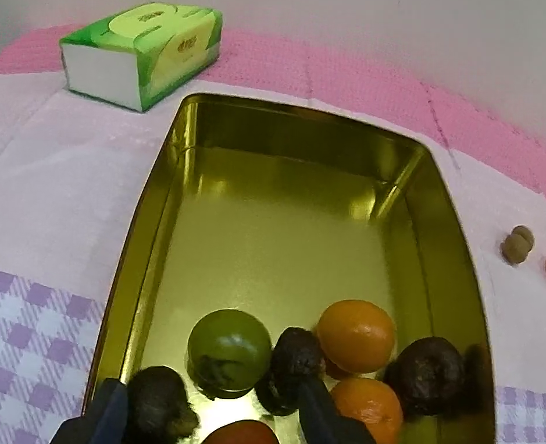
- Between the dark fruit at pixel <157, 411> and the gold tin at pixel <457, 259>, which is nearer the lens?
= dark fruit
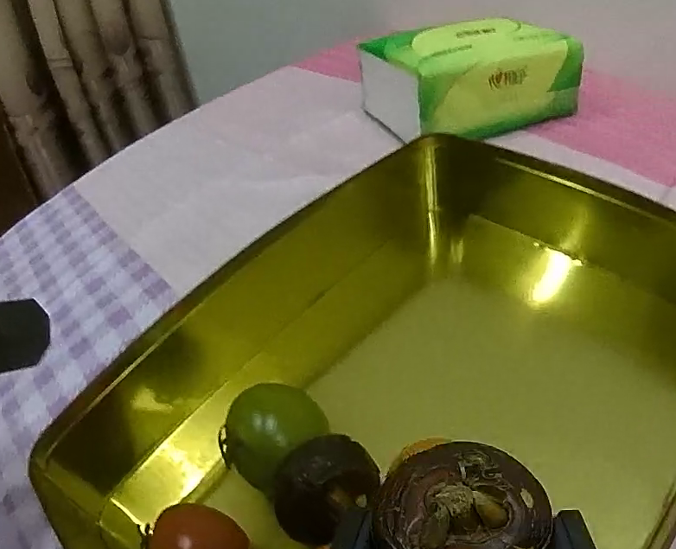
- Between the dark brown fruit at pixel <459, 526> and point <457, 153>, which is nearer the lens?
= dark brown fruit at pixel <459, 526>
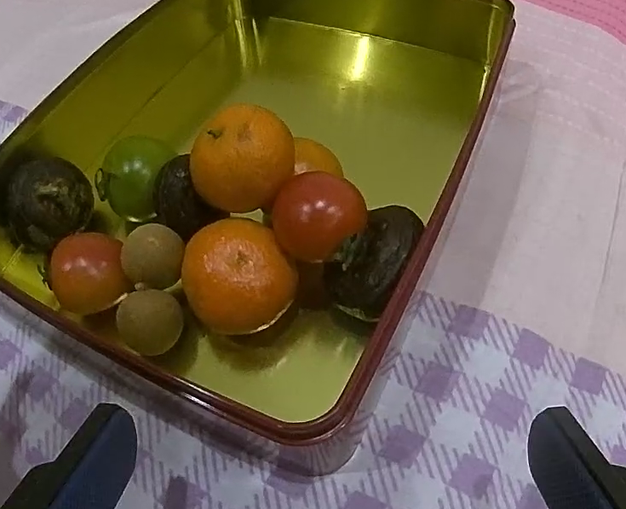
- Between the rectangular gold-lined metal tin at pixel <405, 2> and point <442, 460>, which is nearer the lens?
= point <442, 460>
